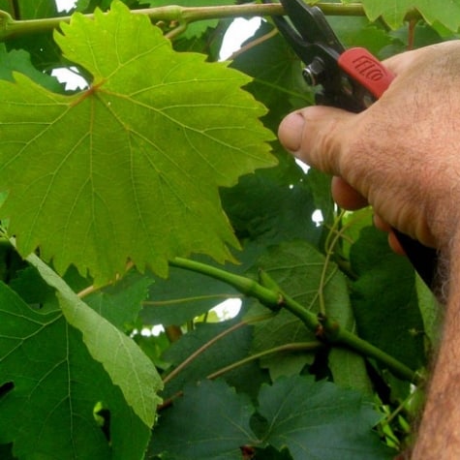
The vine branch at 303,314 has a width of 0.008 m.
